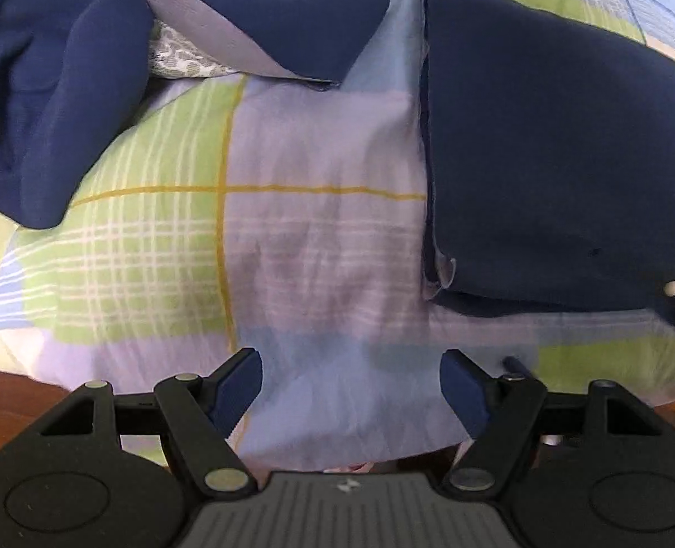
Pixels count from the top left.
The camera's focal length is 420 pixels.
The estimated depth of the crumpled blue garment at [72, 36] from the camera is 14.8 cm.
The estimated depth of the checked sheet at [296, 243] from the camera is 18.8 cm.
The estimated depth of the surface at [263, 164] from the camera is 19.1 cm.
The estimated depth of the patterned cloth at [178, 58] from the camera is 18.3 cm.
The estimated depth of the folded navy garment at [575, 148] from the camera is 20.8 cm.
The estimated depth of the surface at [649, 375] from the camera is 21.4 cm.
